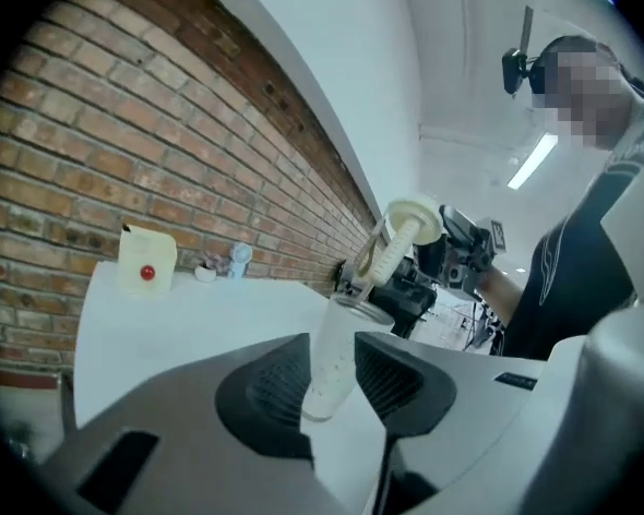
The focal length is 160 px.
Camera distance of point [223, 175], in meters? 0.41 m
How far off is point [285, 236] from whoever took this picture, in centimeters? 71 cm
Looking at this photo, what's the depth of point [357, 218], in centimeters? 127 cm
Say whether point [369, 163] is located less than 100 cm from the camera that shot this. Yes
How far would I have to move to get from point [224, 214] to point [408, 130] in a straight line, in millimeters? 1729 mm
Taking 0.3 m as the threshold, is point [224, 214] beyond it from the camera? Yes
